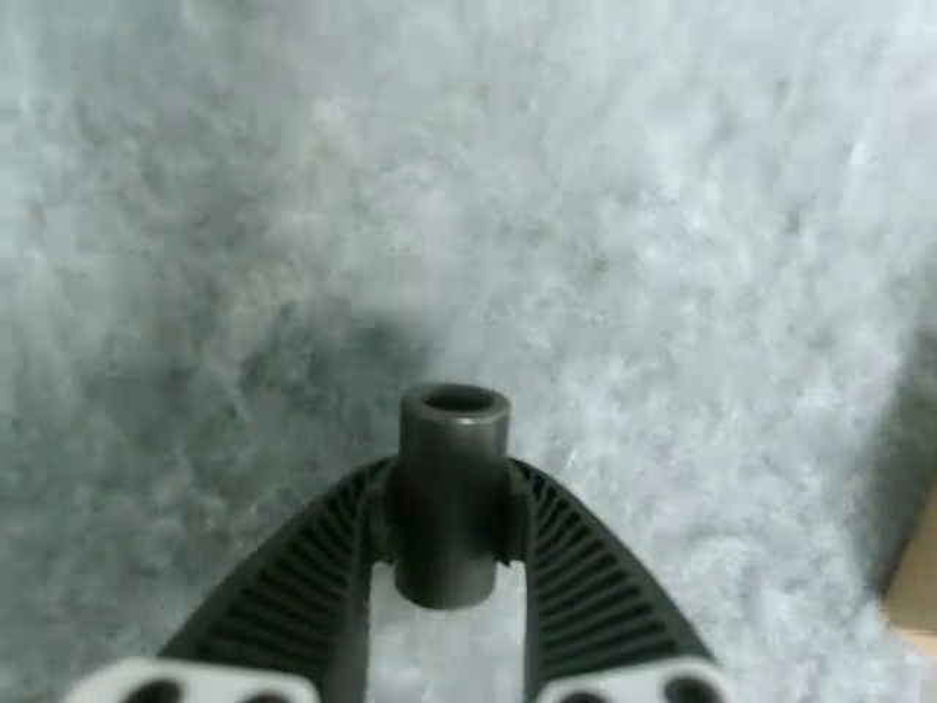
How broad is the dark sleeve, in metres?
About 0.024 m, judging by the image.
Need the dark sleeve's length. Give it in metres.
around 0.039 m
